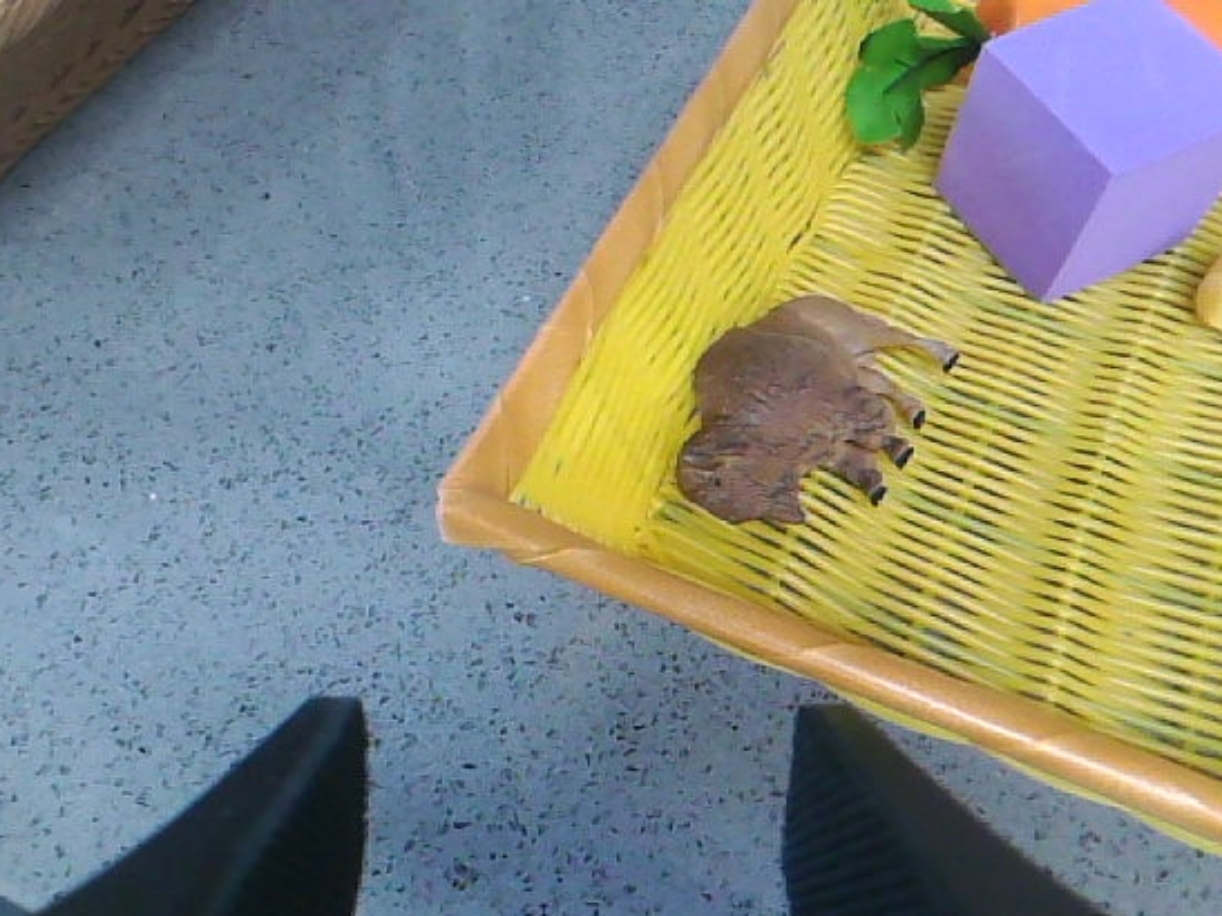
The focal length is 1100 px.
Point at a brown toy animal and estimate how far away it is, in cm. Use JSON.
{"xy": [789, 412], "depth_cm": 28.9}
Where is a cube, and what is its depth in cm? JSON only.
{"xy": [1102, 135], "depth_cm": 30.5}
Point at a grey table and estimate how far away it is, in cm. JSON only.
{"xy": [233, 447], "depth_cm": 32.9}
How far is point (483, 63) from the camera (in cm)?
41.7
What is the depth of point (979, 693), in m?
0.214
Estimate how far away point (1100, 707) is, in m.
0.270
